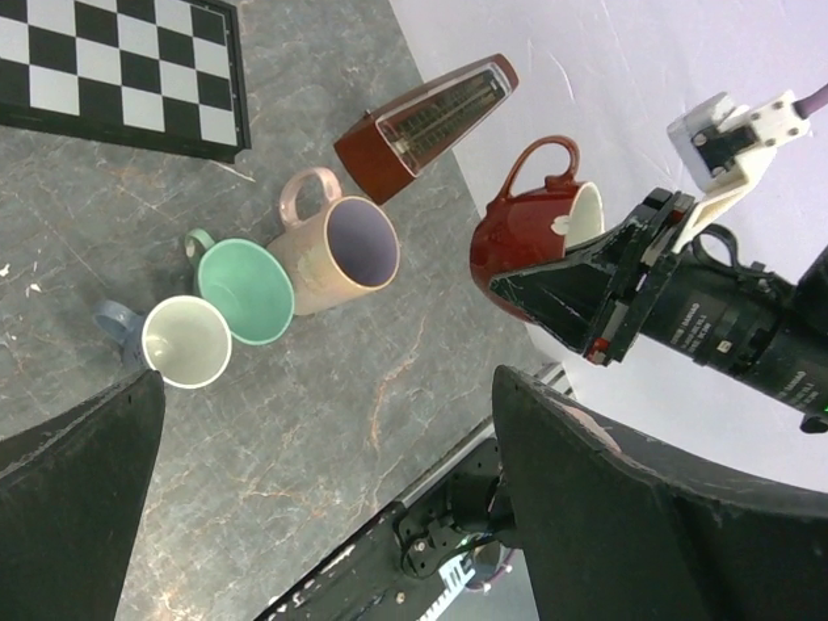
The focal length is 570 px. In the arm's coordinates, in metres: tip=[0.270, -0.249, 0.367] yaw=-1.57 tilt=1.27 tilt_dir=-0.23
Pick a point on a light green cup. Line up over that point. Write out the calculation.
Light green cup: pixel (244, 286)
Where the gripper would land: (51, 451)
Offset right in the image ≈ 0.144 m
Offset up in the image ≈ 0.154 m
Image right, in the arm's axes = (cos(yaw), sin(yaw)) = (cos(-1.57), sin(-1.57)) = (0.001, -1.000)
Image up, in the arm's axes = (-sin(yaw), cos(yaw)) = (1.000, 0.001)
Move = offset right × image right + offset up × image up = 0.144 × (0.001, -1.000) + 0.154 × (1.000, 0.001) = (0.154, -0.144) m
New position = tip + move = (0.270, -0.249) + (0.154, -0.144) = (0.424, -0.393) m
Distance to move = √(0.154² + (-0.144)²) = 0.211 m
Lined up before the move (within 0.02 m)? 0.211 ≥ 0.02, so no
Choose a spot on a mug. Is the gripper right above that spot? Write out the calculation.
Mug: pixel (175, 339)
Where the gripper would land: (51, 451)
Offset right in the image ≈ 0.069 m
Offset up in the image ≈ 0.086 m
Image right, in the arm's axes = (cos(yaw), sin(yaw)) = (cos(-1.57), sin(-1.57)) = (0.001, -1.000)
Image up, in the arm's axes = (-sin(yaw), cos(yaw)) = (1.000, 0.001)
Move = offset right × image right + offset up × image up = 0.069 × (0.001, -1.000) + 0.086 × (1.000, 0.001) = (0.086, -0.069) m
New position = tip + move = (0.270, -0.249) + (0.086, -0.069) = (0.356, -0.318) m
Distance to move = √(0.086² + (-0.069)²) = 0.110 m
Lined up (within 0.02 m)? 0.110 ≥ 0.02, so no
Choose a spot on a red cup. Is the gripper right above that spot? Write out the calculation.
Red cup: pixel (542, 221)
Where the gripper would land: (51, 451)
Offset right in the image ≈ 0.240 m
Offset up in the image ≈ 0.147 m
Image right, in the arm's axes = (cos(yaw), sin(yaw)) = (cos(-1.57), sin(-1.57)) = (0.001, -1.000)
Image up, in the arm's axes = (-sin(yaw), cos(yaw)) = (1.000, 0.001)
Move = offset right × image right + offset up × image up = 0.240 × (0.001, -1.000) + 0.147 × (1.000, 0.001) = (0.147, -0.240) m
New position = tip + move = (0.270, -0.249) + (0.147, -0.240) = (0.417, -0.489) m
Distance to move = √(0.147² + (-0.240)²) = 0.281 m
Lined up (within 0.02 m)? 0.281 ≥ 0.02, so no
